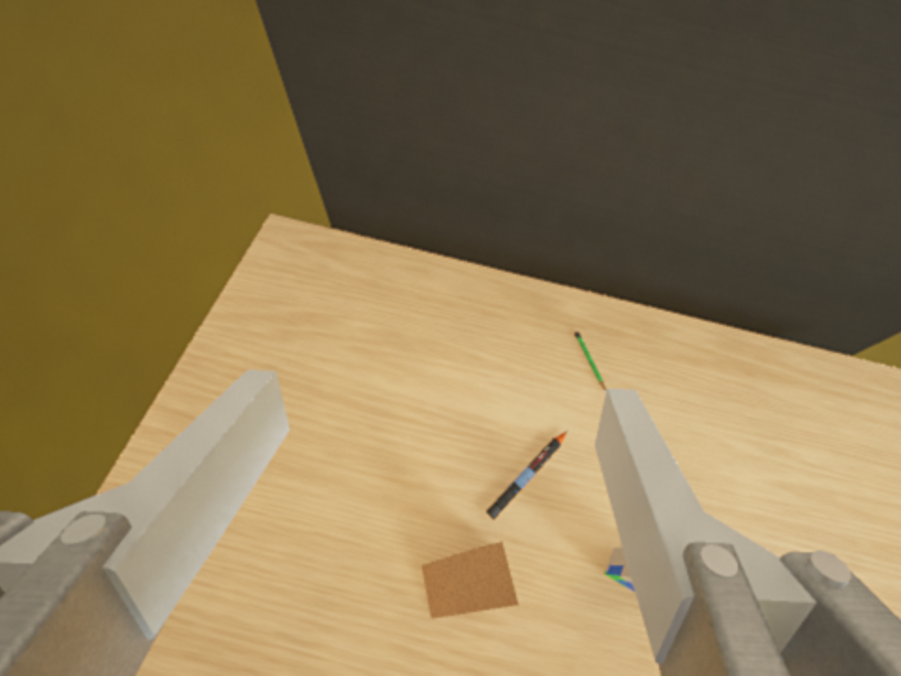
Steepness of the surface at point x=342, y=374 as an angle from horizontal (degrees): 0°
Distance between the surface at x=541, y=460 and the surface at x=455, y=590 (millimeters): 152 millimeters
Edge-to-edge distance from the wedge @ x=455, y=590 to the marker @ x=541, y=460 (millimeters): 23 millimeters
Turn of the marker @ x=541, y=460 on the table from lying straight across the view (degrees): 43°
